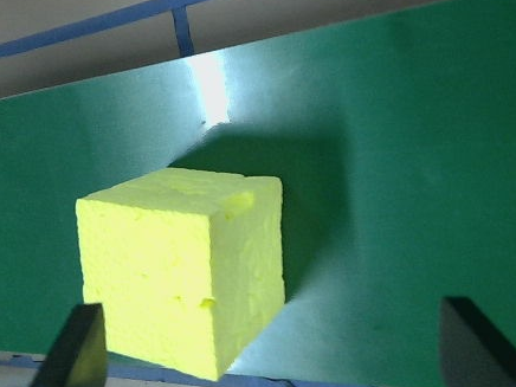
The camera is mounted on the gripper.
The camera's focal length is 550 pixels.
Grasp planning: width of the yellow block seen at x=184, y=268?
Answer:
About 8.2 centimeters
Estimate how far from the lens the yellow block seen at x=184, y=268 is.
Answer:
About 19.8 centimeters
